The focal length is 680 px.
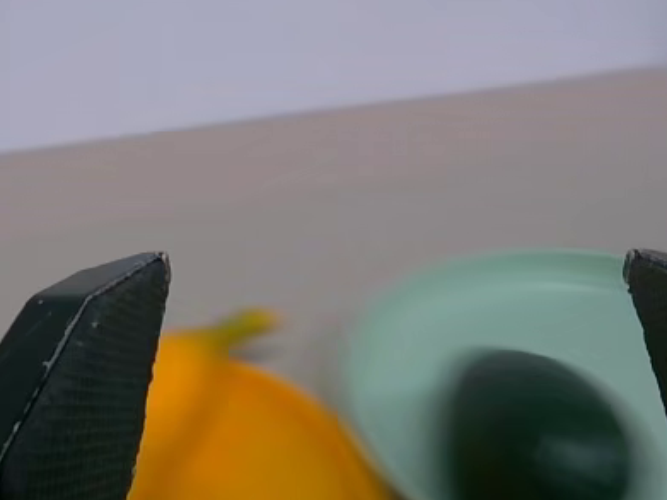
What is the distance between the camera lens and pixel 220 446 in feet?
0.775

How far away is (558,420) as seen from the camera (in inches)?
7.32

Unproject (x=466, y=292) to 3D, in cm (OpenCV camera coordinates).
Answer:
(6.0, 1.9, 30.5)

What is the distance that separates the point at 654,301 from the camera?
0.313ft

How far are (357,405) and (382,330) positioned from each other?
1.67 inches

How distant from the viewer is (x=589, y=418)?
0.187 meters

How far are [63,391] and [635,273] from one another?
0.080 meters

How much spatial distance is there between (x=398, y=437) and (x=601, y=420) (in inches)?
2.82

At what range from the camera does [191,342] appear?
0.894 feet

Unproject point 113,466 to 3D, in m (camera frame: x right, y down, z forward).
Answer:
(-0.026, 0.025, 0.080)

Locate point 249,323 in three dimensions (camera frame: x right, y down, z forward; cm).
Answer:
(-3.7, 3.2, 30.0)

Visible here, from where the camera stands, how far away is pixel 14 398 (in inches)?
2.48

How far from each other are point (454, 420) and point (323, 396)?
68mm

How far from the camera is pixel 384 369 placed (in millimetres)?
262

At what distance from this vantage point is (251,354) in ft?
0.932

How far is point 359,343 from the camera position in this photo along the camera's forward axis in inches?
10.54
